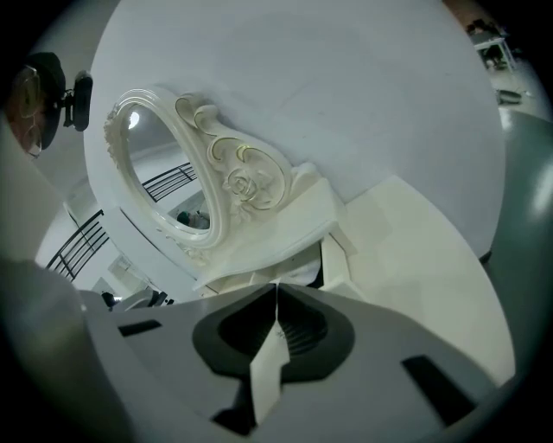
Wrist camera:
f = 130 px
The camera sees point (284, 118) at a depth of 19.8 centimeters.
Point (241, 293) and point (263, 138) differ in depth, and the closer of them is point (241, 293).
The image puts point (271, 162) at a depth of 21.5 centimeters.
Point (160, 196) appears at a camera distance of 318.5 centimeters.
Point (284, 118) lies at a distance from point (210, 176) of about 18.9 centimeters.
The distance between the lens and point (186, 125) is 19.9 centimeters.
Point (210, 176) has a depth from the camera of 25.7 centimeters.
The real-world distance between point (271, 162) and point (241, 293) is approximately 20.1 centimeters.
